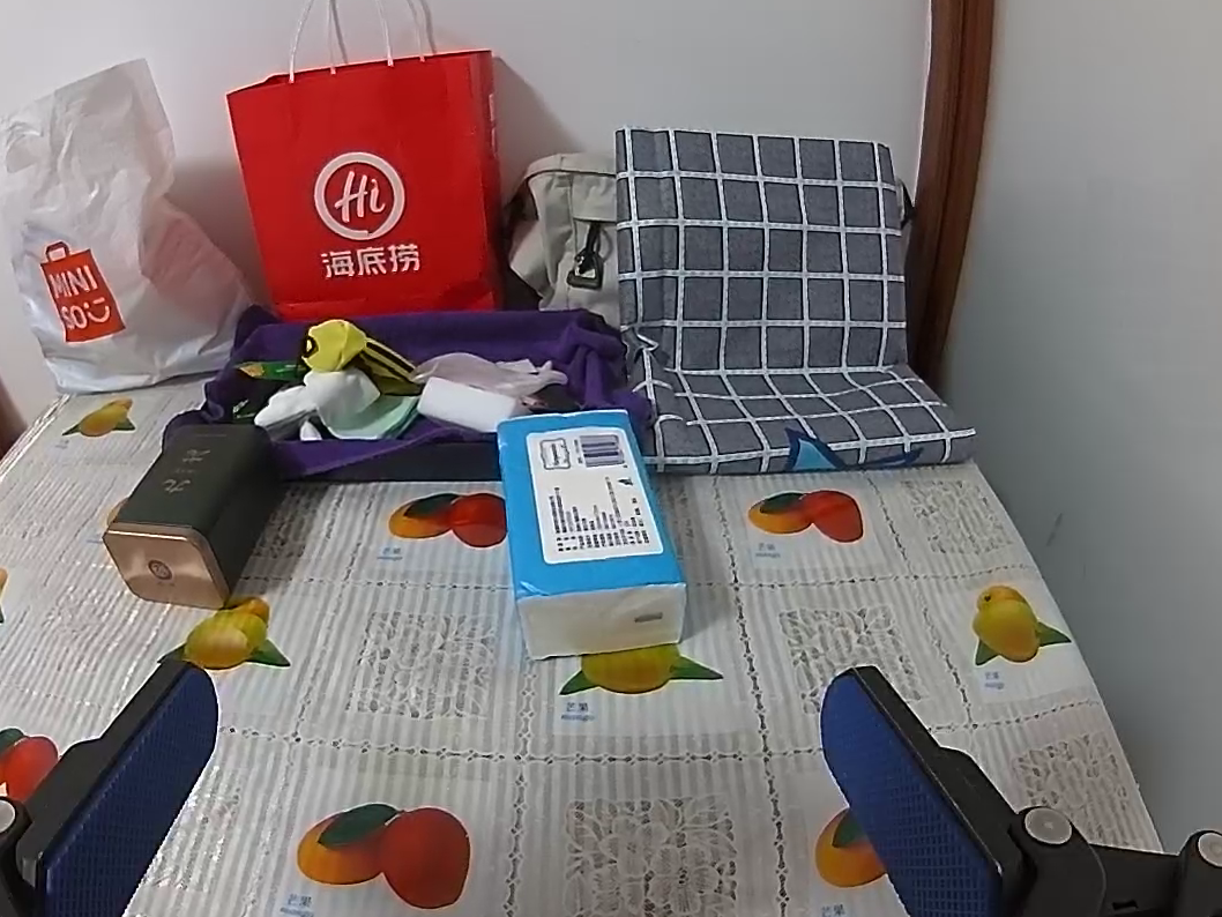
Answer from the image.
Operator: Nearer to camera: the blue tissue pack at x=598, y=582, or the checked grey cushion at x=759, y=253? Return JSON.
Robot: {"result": "blue tissue pack"}
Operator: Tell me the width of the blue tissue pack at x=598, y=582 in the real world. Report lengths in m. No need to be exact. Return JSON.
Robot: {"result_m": 0.09}
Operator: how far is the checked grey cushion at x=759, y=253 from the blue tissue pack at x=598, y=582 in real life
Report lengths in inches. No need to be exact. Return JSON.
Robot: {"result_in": 14}
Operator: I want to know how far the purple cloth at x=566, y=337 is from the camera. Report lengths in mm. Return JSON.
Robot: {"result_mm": 594}
